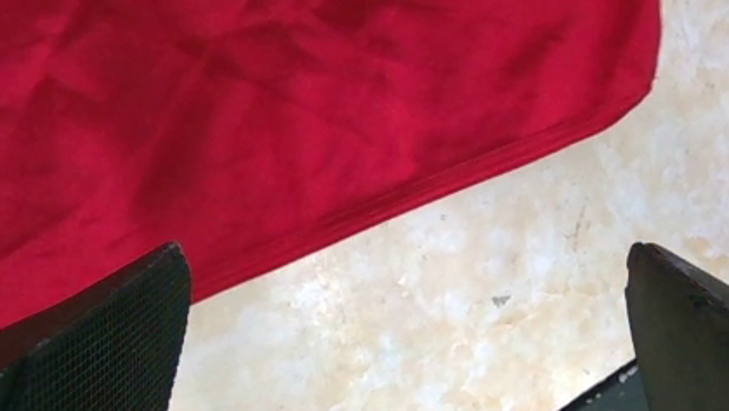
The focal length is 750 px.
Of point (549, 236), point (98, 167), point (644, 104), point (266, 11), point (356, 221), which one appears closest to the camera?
point (98, 167)

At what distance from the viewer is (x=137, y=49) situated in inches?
11.82

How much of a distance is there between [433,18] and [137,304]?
0.277 metres

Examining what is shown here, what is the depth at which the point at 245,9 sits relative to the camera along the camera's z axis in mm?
320

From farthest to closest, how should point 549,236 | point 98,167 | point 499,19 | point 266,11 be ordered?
point 549,236 > point 499,19 > point 266,11 > point 98,167

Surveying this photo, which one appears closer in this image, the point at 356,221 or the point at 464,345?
the point at 356,221

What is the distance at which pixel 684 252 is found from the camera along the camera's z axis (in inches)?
18.79

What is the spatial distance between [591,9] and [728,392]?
35.7 cm

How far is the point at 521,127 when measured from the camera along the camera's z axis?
1.312ft

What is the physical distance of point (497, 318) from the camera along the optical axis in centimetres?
40.2

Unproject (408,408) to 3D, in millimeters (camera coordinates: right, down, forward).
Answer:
(23, 101, 378)

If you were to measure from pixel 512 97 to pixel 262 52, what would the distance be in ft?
0.466

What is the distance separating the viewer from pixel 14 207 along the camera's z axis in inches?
11.15

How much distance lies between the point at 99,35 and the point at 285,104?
0.267 ft

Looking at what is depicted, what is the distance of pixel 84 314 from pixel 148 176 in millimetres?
206

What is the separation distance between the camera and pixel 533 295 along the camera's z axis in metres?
0.414

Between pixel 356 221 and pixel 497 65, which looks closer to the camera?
pixel 356 221

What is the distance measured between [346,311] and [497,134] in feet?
0.402

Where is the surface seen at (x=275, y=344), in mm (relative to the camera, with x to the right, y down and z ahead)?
(-39, 61, 339)

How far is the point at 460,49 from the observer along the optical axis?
1.237 feet

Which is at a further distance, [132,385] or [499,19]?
[499,19]

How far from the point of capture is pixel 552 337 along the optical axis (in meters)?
0.423

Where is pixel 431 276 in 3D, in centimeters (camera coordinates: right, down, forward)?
(3.4, 3.5, 37.9)
